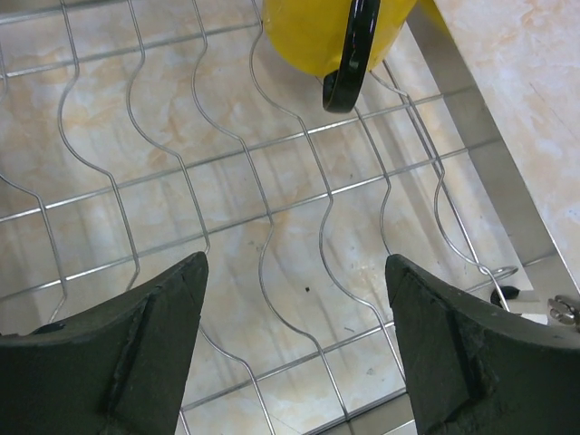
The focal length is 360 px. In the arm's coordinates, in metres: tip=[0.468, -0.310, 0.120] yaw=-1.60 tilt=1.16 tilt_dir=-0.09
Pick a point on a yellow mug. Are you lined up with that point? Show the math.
Yellow mug: pixel (306, 31)
Spot straight below the gripper: (280, 286)
Error right in the picture ≈ 0.006 m
Error up in the picture ≈ 0.132 m
Picture right, in the arm's axes = (cos(yaw), sin(yaw)) = (cos(-1.60), sin(-1.60)) = (-0.029, -1.000)
Picture up, in the arm's axes = (-sin(yaw), cos(yaw)) = (1.000, -0.029)
Move = error right × picture right + error up × picture up = 0.006 × (-0.029, -1.000) + 0.132 × (1.000, -0.029) = (0.132, -0.010) m
Goal = tip + move = (0.468, -0.310) + (0.132, -0.010) = (0.600, -0.320) m
Distance to move = √(0.132² + (-0.010)²) = 0.132 m
Lined up (within 0.02 m)? 0.132 ≥ 0.02, so no
